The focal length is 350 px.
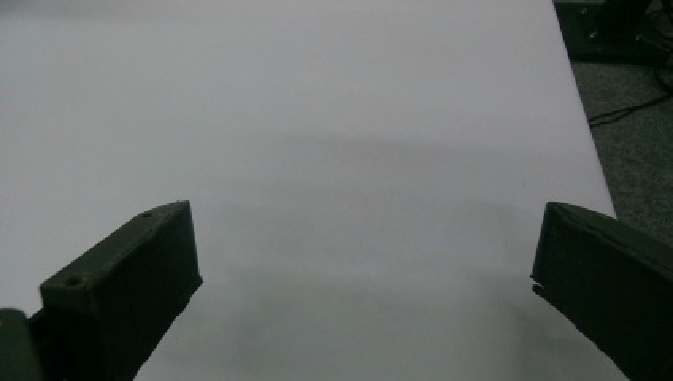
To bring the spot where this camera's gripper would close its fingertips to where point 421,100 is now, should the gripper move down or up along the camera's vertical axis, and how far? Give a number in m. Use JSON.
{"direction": "up", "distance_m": 0.052}

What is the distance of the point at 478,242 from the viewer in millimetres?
139

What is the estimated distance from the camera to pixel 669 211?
3.297 feet

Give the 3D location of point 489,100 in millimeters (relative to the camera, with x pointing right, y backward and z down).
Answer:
(77, -172, -45)

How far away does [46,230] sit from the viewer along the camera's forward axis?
14.6cm

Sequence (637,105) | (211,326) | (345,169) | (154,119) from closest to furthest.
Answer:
(211,326) < (345,169) < (154,119) < (637,105)

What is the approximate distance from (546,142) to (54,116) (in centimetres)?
24.7

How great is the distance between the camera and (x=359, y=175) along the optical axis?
0.157 m

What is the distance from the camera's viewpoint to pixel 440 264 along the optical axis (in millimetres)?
136

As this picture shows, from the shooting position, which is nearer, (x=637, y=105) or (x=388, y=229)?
(x=388, y=229)

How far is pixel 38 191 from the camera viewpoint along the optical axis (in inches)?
6.19

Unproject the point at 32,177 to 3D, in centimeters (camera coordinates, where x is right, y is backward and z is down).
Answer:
(-14.3, -16.1, -0.6)

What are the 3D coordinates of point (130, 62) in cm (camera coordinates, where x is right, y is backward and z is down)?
(-11.9, -19.9, -7.4)

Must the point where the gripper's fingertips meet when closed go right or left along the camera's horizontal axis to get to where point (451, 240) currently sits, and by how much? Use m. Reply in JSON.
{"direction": "right", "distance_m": 0.038}

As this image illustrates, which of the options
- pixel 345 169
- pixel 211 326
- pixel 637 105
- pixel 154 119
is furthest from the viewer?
pixel 637 105

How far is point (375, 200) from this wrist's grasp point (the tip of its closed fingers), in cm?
3.9

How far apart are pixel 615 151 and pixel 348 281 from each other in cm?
136.1

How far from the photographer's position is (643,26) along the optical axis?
139.1 cm

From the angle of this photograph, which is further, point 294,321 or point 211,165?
point 211,165

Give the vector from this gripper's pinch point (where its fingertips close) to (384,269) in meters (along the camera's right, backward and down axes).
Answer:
(0.011, -0.024, 0.025)

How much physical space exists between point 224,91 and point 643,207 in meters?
1.286

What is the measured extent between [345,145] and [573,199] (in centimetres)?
10.1

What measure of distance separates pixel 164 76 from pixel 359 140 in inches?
4.71

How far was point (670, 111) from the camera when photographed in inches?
47.47

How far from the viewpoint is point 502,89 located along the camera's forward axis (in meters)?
0.175

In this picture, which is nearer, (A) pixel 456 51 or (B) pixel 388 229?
(B) pixel 388 229
